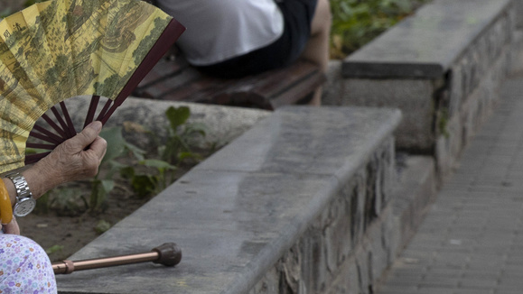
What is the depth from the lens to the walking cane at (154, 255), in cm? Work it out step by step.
Opposite edges: (52, 263), (182, 253)
Actual size across the line of sight ≈ 29.7 cm
Size in pixels = √((182 - 52)² + (263 - 253)²) = 130 px
Focal length ≈ 2690 px
Distance = focal length · actual size / size in pixels = 2690 · 29.7 / 130 = 614.6 cm
